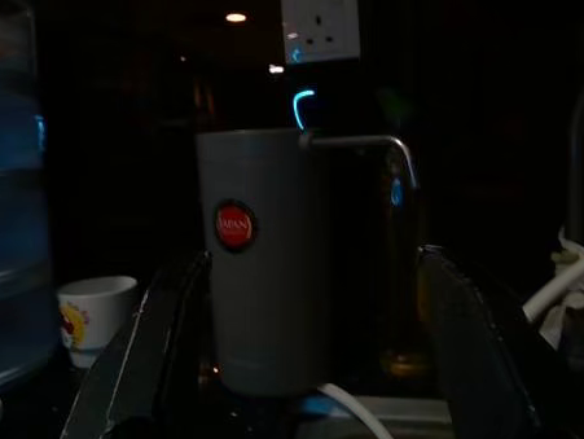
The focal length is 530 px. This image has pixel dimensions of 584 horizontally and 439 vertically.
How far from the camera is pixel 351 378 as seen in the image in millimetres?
521

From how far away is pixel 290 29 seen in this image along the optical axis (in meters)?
0.561

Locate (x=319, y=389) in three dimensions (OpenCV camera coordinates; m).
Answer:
(0.025, 0.156, 0.497)

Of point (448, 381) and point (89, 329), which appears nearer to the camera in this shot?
point (448, 381)

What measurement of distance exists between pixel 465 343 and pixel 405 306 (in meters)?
0.432

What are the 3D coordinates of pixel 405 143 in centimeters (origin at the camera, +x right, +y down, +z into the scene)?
(8.1, -5.5, 37.5)

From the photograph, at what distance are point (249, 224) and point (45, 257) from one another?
26.1 cm

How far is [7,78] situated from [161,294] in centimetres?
52.5

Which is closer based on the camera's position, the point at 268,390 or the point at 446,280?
the point at 446,280

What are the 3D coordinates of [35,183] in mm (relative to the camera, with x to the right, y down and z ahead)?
(-272, -39, 547)

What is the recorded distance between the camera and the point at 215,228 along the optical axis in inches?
18.52

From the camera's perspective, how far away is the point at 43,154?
0.590m

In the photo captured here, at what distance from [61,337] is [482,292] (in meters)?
0.593

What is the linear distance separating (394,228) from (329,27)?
228mm

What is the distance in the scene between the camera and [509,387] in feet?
0.239

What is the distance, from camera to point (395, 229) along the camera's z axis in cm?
49.3

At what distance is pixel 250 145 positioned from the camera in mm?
444

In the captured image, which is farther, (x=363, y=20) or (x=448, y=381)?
(x=363, y=20)

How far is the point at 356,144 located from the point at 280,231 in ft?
0.331

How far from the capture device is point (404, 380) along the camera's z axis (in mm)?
517

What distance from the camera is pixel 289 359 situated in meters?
0.477
